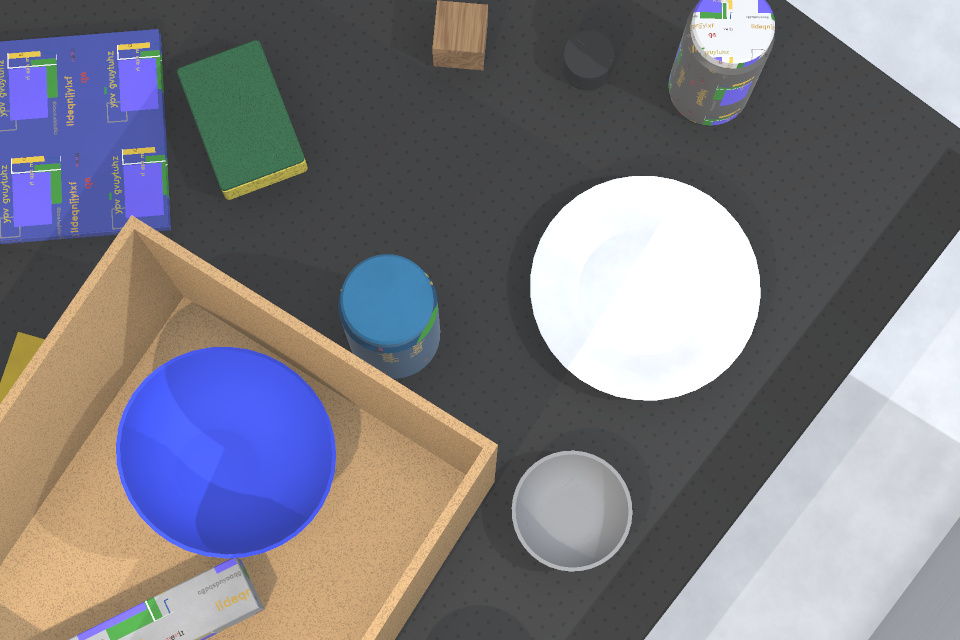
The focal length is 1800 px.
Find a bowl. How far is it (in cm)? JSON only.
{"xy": [572, 511], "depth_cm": 142.3}
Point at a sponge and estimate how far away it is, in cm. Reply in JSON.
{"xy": [242, 119], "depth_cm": 145.7}
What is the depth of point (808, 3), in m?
2.35
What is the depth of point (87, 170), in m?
1.47
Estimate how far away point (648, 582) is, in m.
1.42
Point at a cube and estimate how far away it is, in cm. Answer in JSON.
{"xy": [460, 35], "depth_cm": 146.3}
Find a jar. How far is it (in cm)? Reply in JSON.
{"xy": [720, 58], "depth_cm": 134.7}
